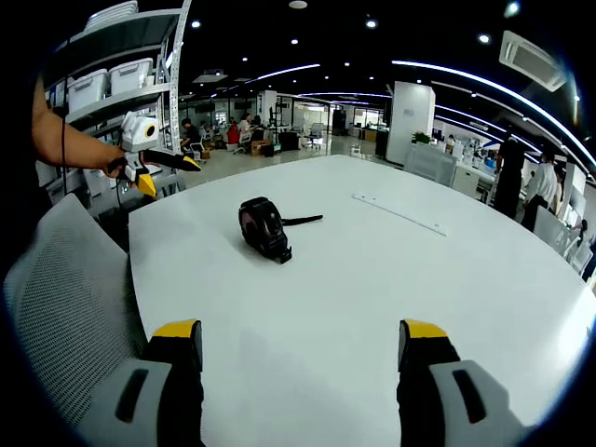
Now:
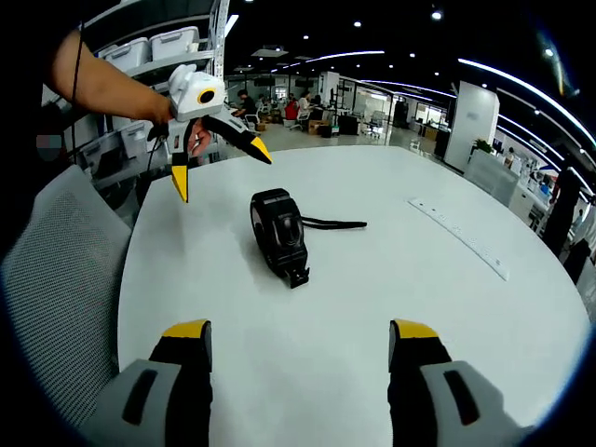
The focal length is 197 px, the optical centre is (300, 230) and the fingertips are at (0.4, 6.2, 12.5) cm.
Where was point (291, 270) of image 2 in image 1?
[278, 251]
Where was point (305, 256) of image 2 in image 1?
[286, 240]
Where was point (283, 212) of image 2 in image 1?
[267, 211]
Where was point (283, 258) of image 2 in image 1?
[272, 242]
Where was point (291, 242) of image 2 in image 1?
[276, 230]
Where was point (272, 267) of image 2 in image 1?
[263, 252]
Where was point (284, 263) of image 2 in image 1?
[273, 246]
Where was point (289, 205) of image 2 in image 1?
[270, 205]
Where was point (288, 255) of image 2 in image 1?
[275, 240]
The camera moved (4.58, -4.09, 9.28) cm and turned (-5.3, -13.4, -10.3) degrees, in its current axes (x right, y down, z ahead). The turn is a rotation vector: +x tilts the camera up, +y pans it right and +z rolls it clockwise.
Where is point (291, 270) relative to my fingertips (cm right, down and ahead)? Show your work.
Match in image 1: (278, 251)
Lens distortion: small
Without the rotation = (278, 251) rotated by (5.3, 13.4, 10.3) degrees = (322, 233)
Parallax in y = 233 − 270 = -37 px
Pixels from centre = 233 − 230 = 3 px
Depth = (focal length × move down − pixels from centre × move ahead) / parallax = (197 × (-4.09) − 3 × 9.28) / (-37) = (-805.73 − 27.84) / (-37) = -833.57 / (-37) = 22.5 cm
Right of the camera = (x − centre x) × depth / focal length = (291 − 300) × 22.5 / 197 = -1.0 cm
Down from the camera = (y − centre y) × depth / focal length = (270 − 230) × 22.5 / 197 = 4.6 cm
Offset = (right, down, depth) − fingertips = (-1.0, 4.6, 22.5) − (0.4, 6.2, 12.5) = (-1.4, -1.6, 10.0) cm
Between the fingers? no
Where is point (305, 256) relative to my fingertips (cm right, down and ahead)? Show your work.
Match in image 1: (286, 240)
Lens distortion: small
Without the rotation = (286, 240) rotated by (5.3, 13.4, 10.3) degrees = (332, 223)
Parallax in y = 223 − 256 = -33 px
Pixels from centre = 223 − 230 = -7 px
Depth = (focal length × move down − pixels from centre × move ahead) / parallax = (197 × (-4.09) − (-7) × 9.28) / (-33) = (-805.73 − (-64.96)) / (-33) = -740.77 / (-33) = 22.4 cm
Right of the camera = (x − centre x) × depth / focal length = (305 − 300) × 22.4 / 197 = 0.6 cm
Down from the camera = (y − centre y) × depth / focal length = (256 − 230) × 22.4 / 197 = 3.0 cm
Offset = (right, down, depth) − fingertips = (0.6, 3.0, 22.4) − (0.4, 6.2, 12.5) = (0.2, -3.2, 9.9) cm
Between the fingers? no
